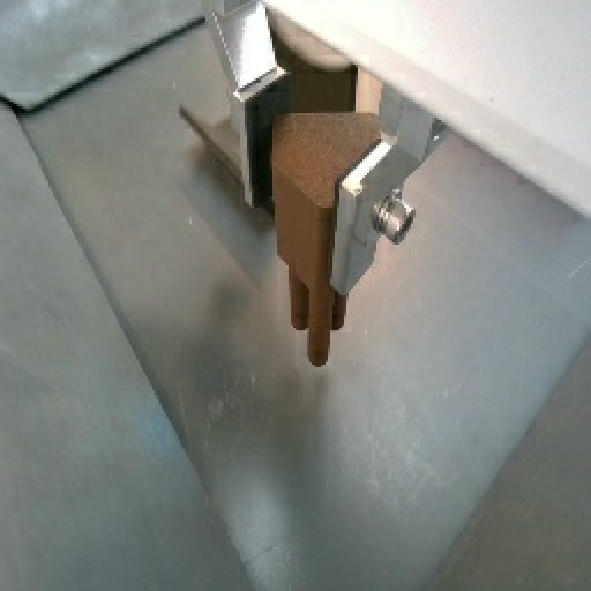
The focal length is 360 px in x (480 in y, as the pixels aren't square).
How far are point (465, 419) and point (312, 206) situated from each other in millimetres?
167

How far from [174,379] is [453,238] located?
0.229m

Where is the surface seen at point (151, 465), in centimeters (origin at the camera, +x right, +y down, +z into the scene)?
(-7.5, 6.9, 19.5)

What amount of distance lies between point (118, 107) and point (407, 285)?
34.6cm

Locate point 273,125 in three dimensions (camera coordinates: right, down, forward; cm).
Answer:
(-0.6, -5.0, 14.1)

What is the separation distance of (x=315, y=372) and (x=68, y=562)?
0.152 metres

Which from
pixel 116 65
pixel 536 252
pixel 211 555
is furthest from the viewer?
pixel 116 65

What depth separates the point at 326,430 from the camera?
226 millimetres

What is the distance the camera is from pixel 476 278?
0.269 metres

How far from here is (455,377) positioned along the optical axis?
0.774ft

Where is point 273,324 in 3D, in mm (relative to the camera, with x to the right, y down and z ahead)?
(-11, 16, 263)

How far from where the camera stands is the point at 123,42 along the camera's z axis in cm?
44.0

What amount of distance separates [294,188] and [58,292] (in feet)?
0.665

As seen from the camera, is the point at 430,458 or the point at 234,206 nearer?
the point at 430,458

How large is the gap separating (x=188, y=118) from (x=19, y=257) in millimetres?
158

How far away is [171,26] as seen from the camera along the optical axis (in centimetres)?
46.2

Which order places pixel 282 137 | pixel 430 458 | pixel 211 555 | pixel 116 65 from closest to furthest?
pixel 282 137
pixel 211 555
pixel 430 458
pixel 116 65

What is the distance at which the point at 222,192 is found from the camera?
1.080 feet

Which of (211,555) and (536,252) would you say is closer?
(211,555)

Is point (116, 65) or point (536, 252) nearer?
point (536, 252)

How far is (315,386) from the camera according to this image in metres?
0.239

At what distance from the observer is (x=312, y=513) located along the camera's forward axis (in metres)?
0.206

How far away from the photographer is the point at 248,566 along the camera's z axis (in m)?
0.196
